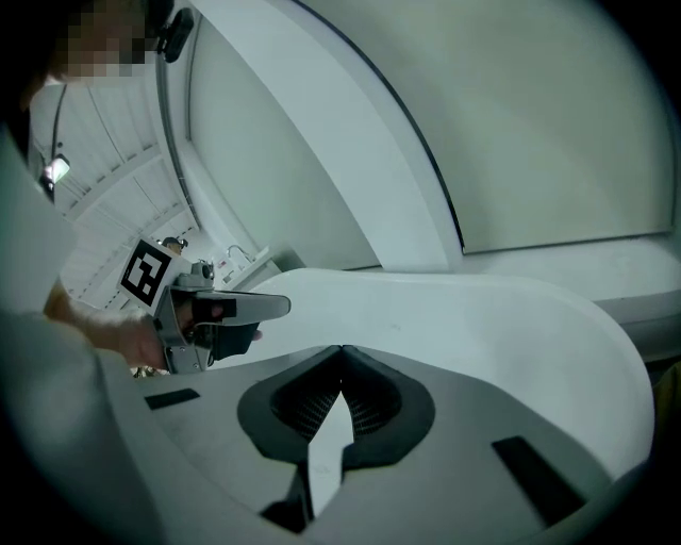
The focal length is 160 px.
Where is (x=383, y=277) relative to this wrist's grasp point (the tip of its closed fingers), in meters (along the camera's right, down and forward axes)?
(0.135, -0.027, 0.369)

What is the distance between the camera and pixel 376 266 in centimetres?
78.1

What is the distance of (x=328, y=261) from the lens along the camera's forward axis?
3.371ft

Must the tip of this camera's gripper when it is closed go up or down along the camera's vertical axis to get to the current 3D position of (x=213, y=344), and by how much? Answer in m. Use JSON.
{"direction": "down", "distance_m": 0.045}

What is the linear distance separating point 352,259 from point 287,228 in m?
0.539

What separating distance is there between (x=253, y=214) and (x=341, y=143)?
1.259m

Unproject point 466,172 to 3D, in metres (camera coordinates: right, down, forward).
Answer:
(0.338, -0.258, 0.328)

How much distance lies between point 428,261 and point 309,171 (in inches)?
24.16

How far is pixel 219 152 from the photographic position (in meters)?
0.985

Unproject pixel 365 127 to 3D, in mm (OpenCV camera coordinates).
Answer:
(50, -293, 266)

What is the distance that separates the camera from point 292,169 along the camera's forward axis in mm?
693

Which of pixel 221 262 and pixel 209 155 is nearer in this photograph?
pixel 209 155

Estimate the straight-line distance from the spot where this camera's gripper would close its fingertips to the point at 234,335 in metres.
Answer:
0.158

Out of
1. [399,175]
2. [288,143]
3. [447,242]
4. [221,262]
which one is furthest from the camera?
[221,262]

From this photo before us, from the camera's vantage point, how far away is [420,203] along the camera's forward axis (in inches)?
12.18

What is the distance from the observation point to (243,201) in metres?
1.273

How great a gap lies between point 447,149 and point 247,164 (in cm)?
113.2

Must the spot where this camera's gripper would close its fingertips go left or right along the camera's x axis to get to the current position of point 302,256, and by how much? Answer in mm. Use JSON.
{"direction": "left", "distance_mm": 287}

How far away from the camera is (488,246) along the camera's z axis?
39.9 cm

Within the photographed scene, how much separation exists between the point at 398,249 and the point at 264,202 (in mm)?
1036

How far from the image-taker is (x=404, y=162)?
0.273 metres

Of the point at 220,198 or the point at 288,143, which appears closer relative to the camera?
the point at 288,143

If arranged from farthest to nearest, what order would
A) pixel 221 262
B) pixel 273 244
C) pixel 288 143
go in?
pixel 221 262, pixel 273 244, pixel 288 143

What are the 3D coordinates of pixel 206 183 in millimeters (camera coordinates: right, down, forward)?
(-1536, -974, 1382)

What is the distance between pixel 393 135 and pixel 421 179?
110 mm

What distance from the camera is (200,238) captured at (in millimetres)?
4415

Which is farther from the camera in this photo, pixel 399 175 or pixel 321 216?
pixel 321 216
